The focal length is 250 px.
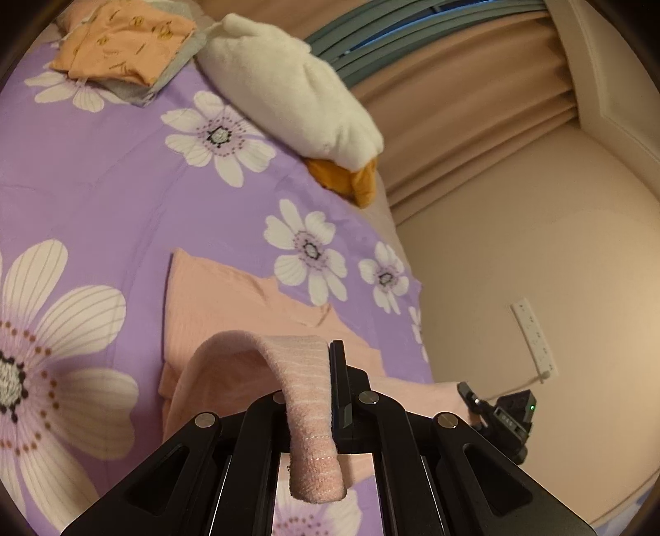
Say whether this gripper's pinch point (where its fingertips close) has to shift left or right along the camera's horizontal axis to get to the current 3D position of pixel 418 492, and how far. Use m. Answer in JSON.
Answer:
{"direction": "right", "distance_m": 0.022}

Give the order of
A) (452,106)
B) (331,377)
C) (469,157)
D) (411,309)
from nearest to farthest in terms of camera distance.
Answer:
(331,377), (411,309), (452,106), (469,157)

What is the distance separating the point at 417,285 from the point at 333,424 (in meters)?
0.920

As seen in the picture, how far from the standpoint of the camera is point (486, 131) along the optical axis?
1137 millimetres

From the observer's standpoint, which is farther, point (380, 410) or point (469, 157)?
point (469, 157)

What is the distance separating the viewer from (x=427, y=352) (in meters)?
1.163

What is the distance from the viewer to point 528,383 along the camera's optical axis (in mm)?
774

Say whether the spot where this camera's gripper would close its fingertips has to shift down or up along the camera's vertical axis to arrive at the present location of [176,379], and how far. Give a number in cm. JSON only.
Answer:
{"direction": "down", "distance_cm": 4.9}

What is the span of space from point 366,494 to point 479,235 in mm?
1394

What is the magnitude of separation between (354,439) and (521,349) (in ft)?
3.898

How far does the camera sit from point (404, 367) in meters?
0.600

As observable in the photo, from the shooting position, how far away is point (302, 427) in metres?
0.070

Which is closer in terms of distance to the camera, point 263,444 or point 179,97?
point 263,444

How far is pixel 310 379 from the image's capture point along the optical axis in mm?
90

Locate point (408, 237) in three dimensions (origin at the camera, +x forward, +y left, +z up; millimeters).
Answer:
(1582, -522, 294)

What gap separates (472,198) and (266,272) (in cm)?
151.9

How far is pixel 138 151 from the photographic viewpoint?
243 mm

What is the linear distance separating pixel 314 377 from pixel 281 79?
1.661 feet

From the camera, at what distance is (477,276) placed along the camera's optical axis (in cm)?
116.6

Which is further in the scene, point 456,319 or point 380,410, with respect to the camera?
point 456,319

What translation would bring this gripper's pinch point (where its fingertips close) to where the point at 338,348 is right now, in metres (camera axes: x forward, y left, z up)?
(-0.012, -0.005, 0.003)

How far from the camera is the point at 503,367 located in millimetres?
885

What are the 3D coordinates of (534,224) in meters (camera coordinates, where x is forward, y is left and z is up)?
(1.026, -1.128, 0.321)

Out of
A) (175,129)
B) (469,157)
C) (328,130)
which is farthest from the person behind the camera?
(469,157)

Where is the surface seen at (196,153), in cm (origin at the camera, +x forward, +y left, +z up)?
(34.4, 22.1, 21.6)

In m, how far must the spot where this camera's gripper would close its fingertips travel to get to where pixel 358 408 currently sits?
0.052

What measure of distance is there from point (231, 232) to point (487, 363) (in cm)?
113.6
